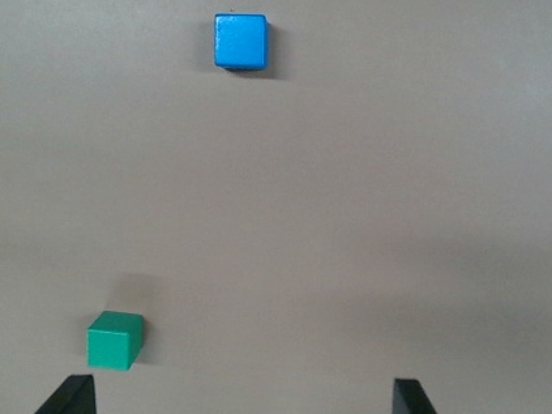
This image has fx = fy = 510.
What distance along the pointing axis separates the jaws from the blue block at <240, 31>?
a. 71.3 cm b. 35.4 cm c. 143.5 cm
b
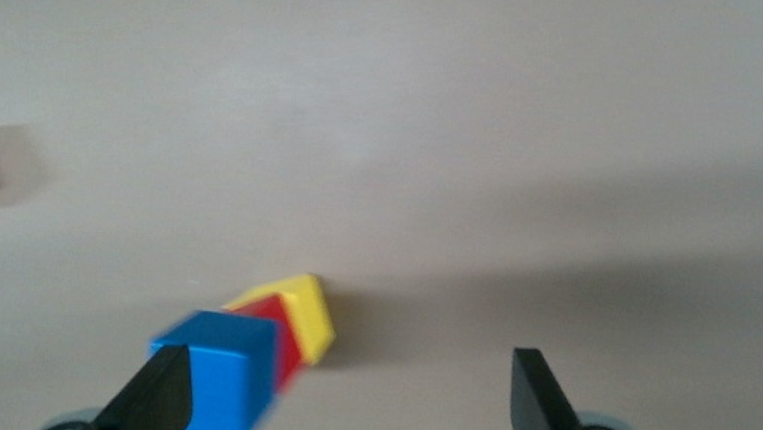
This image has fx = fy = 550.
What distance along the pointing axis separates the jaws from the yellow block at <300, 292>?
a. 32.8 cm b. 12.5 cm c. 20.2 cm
c
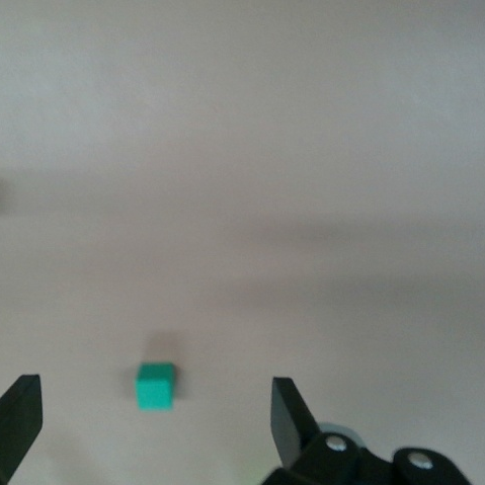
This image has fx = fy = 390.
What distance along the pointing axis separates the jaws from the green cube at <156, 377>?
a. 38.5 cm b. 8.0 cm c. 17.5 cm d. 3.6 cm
a
